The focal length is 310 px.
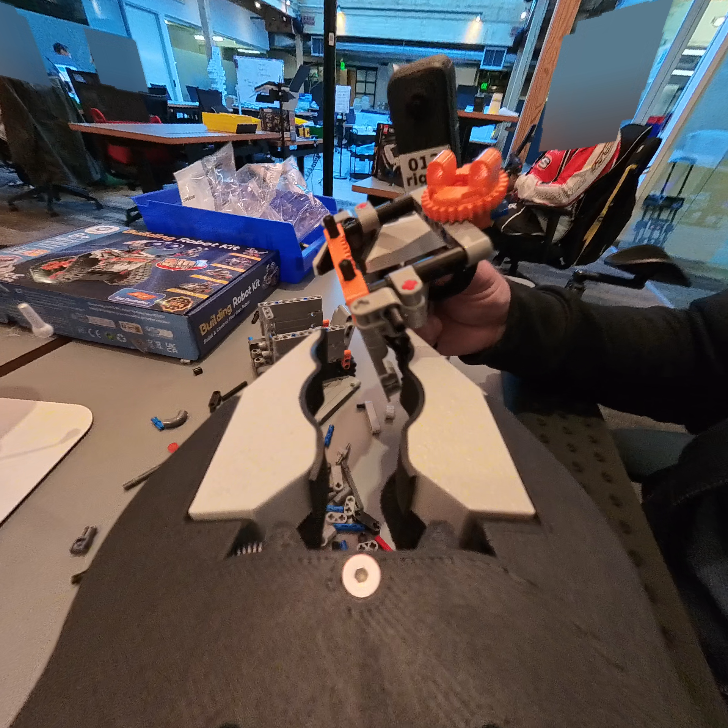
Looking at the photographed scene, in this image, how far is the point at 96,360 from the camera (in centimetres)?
33.9

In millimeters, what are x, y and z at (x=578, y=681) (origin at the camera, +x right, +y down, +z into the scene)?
(27, 41, 39)

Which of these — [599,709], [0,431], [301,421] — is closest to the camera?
[599,709]

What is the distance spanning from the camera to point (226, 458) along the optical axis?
7.3 centimetres

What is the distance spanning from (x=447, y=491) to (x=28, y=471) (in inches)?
12.87

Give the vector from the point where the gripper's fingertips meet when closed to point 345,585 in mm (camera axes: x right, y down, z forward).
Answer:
(-3, 51, -103)

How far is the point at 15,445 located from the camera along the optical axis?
0.817ft

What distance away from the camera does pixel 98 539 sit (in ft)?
0.677

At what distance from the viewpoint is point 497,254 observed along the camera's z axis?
6.749 ft

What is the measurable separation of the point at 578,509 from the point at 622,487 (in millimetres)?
264

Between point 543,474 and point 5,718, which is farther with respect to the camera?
point 5,718

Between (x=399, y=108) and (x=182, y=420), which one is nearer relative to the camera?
(x=399, y=108)

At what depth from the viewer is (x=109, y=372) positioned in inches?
12.89

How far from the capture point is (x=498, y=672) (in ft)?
0.131

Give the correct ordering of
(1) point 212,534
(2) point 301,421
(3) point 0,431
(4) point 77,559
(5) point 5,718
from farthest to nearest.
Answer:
(3) point 0,431
(4) point 77,559
(5) point 5,718
(2) point 301,421
(1) point 212,534

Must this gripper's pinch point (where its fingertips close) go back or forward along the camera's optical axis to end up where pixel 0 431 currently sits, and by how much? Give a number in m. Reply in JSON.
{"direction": "forward", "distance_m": 0.106}

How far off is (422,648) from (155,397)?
0.341m

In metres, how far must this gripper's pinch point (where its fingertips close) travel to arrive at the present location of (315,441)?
0.083

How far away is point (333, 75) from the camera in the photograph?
123.2 centimetres

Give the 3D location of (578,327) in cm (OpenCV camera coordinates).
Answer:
(18.9, -3.2, 26.8)

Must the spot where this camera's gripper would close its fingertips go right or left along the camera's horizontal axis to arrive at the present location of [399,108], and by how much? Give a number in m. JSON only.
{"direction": "right", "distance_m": 0.025}

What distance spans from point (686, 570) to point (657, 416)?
13.4 cm

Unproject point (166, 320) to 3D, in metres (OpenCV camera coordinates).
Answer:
(-0.210, -0.046, 0.324)

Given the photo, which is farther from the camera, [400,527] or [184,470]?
[400,527]

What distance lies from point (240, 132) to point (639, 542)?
3.002 m

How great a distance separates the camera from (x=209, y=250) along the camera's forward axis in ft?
1.509

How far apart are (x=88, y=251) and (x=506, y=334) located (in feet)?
1.765
